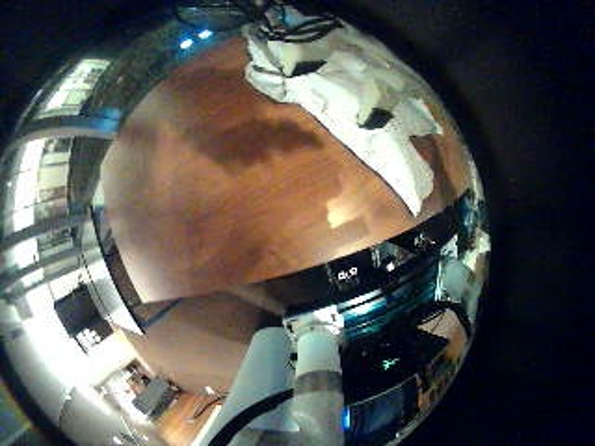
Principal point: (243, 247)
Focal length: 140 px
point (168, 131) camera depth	0.226 metres
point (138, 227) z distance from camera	0.329 metres
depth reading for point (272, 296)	1.061 metres
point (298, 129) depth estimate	0.158 metres
